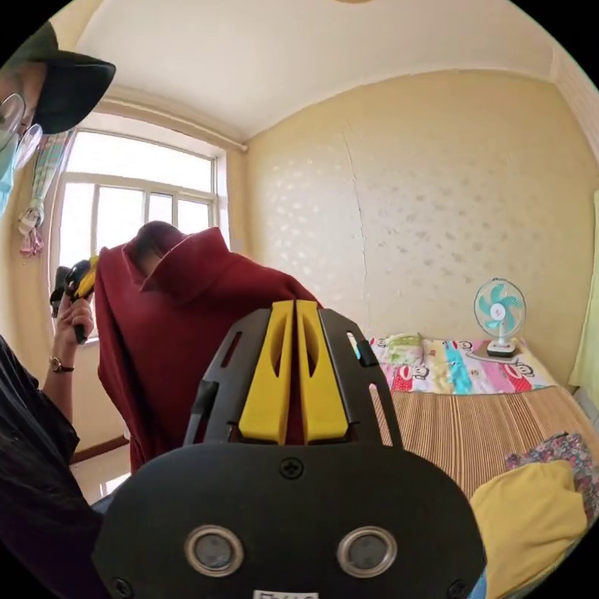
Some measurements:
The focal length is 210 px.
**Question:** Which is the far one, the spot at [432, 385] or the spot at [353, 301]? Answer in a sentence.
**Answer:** The spot at [353, 301] is further away.

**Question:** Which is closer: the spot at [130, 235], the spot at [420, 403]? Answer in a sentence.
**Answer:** The spot at [420, 403] is closer to the camera.

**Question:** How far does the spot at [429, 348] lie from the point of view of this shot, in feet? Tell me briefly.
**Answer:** About 5 ft from the camera.

